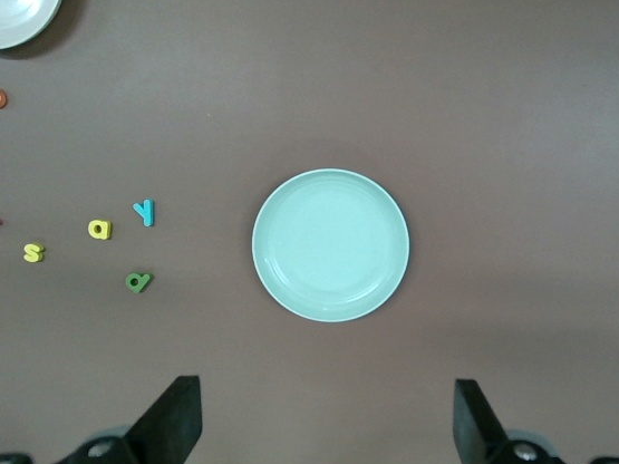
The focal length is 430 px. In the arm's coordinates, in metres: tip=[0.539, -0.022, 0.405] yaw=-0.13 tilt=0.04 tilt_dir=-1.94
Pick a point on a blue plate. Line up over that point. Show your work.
Blue plate: at (330, 235)
Where the gripper would land: (350, 231)
Gap right in the image ≈ -0.026 m
Gap up in the image ≈ -0.006 m
Image right, in the arm's axes = (cos(yaw), sin(yaw)) = (cos(-0.13), sin(-0.13)) = (0.992, -0.130)
Image up, in the arm's axes = (-sin(yaw), cos(yaw)) = (0.130, 0.992)
Move = gap right × image right + gap up × image up = -0.026 × (0.992, -0.130) + (-0.006) × (0.130, 0.992) = (-0.027, -0.003) m
Target = tip + move = (0.539, -0.022) + (-0.027, -0.003) = (0.512, -0.025) m
Length of the move = √((-0.027)² + (-0.003)²) = 0.027 m
Lined up already (within 0.02 m)? 0.027 ≥ 0.02, so no
